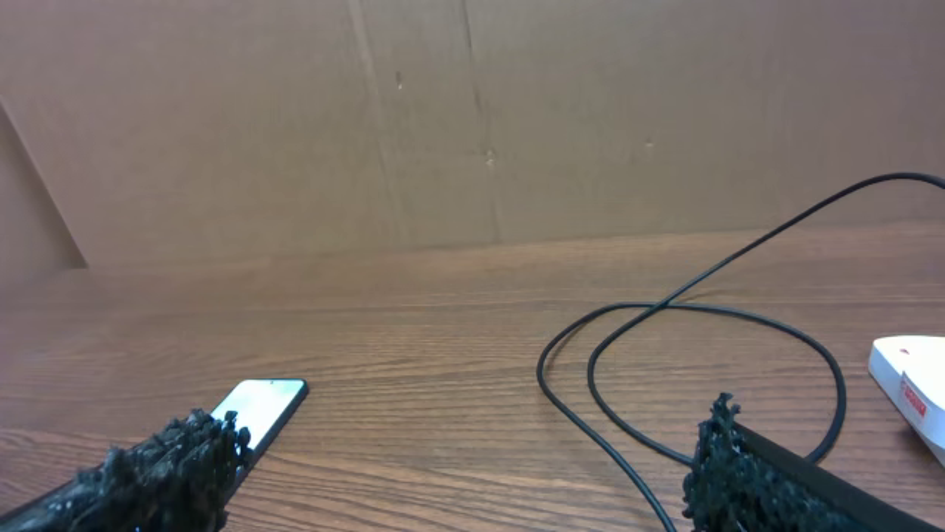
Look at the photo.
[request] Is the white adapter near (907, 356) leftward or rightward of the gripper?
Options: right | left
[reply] right
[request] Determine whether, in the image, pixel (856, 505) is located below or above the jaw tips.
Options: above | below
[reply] below
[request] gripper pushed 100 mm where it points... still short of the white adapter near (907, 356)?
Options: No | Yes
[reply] Yes
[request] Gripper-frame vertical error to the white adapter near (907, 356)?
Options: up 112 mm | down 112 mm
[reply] down 112 mm
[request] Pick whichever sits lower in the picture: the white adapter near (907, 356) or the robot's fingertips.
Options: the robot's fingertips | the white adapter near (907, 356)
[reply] the robot's fingertips
